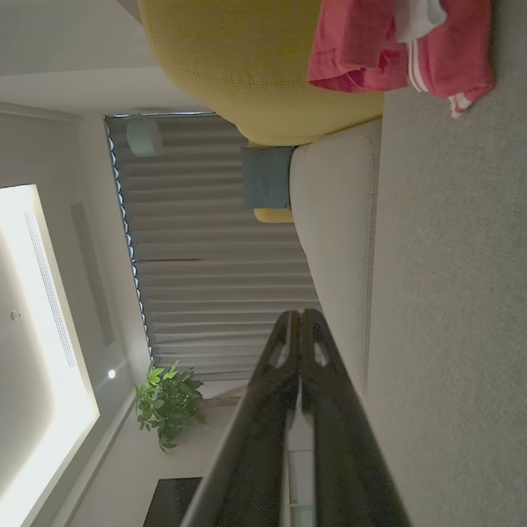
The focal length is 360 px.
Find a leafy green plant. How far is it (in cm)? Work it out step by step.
Pixel: (170, 402)
Opposite edges: (166, 368), (173, 447)
Size in the image = √((173 − 166)² + (447 − 368)²) = 79 px
Real size ≈ 77.2 cm
Distance from the camera = focal length × real size / size in the image = 360 × 77.2 / 79 = 351.8 cm
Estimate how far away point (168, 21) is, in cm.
45.6
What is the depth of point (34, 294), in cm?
304.1
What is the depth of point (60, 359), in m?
3.363
